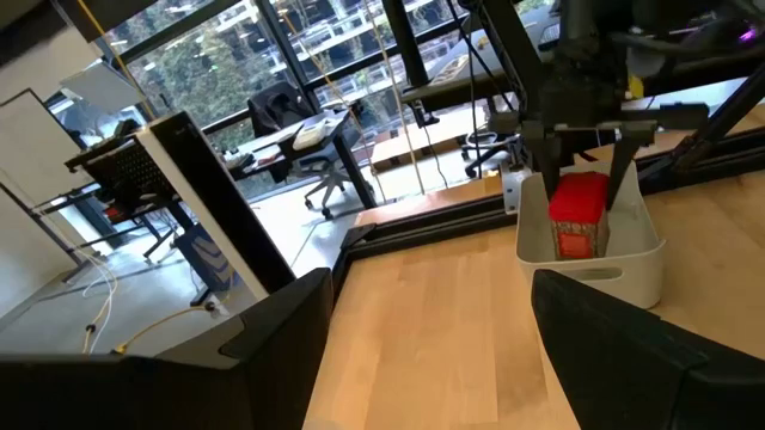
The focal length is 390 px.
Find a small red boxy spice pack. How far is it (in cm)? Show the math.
Pixel: (577, 202)
Edge pixels: (549, 216), (606, 216)
Span in pixels = 606 − 549 = 57 px
Real span ≈ 5.3 cm
Distance = focal length × real span / span in pixels = 390 × 5.3 / 57 = 36.3 cm
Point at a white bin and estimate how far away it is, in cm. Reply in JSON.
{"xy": [623, 274], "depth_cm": 36.7}
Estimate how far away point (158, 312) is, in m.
2.86
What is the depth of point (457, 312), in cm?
48.8
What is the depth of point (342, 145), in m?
2.25
